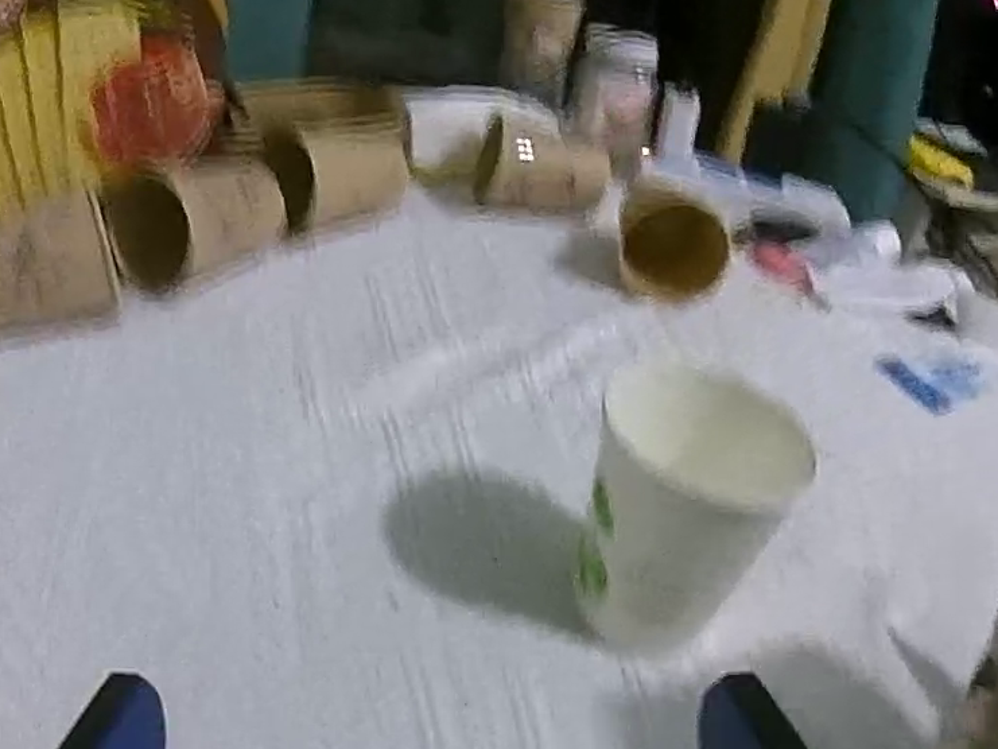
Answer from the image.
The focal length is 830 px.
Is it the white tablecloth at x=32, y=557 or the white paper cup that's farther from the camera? The white tablecloth.
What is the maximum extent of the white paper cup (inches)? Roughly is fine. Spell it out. Four inches.
